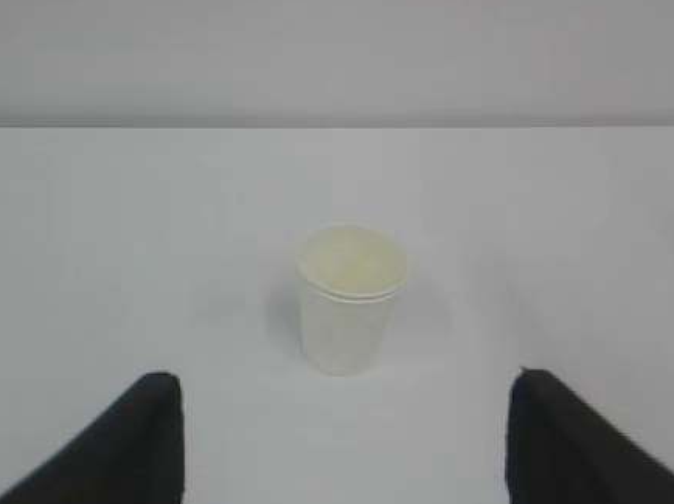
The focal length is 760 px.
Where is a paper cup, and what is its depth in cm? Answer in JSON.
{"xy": [351, 265], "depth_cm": 51.9}
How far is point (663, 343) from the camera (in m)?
0.580
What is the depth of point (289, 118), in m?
0.778
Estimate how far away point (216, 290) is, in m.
0.578
